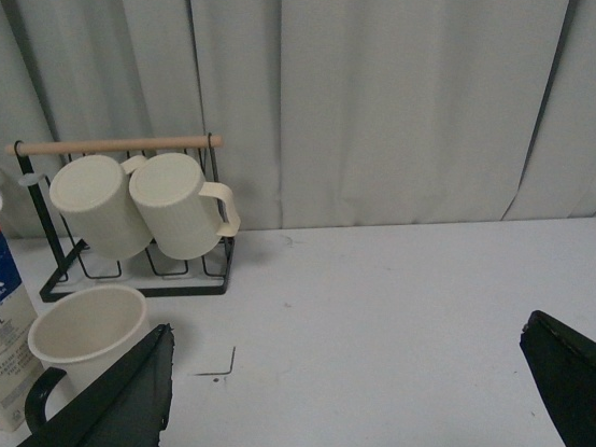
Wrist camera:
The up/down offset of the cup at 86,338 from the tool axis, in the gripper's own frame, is 0.22 meters down.
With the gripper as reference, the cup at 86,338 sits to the left.
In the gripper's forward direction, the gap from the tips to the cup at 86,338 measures 0.22 meters.
